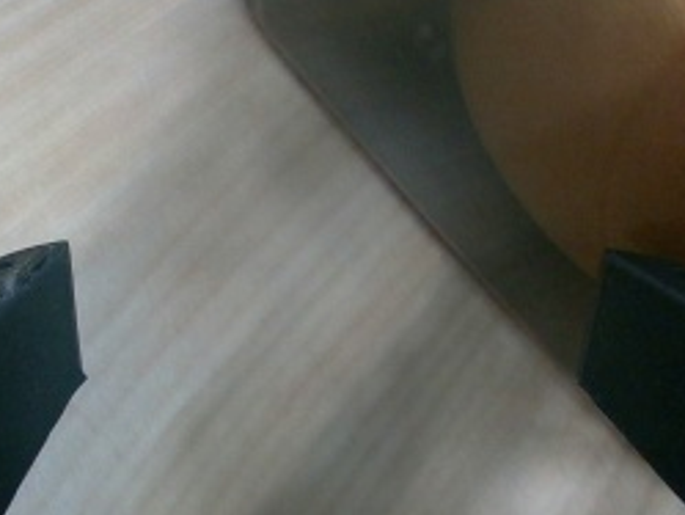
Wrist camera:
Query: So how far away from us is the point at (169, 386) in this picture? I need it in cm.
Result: around 13 cm
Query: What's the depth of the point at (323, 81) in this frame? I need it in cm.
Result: around 16 cm
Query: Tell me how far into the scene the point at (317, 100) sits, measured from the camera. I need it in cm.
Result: around 17 cm
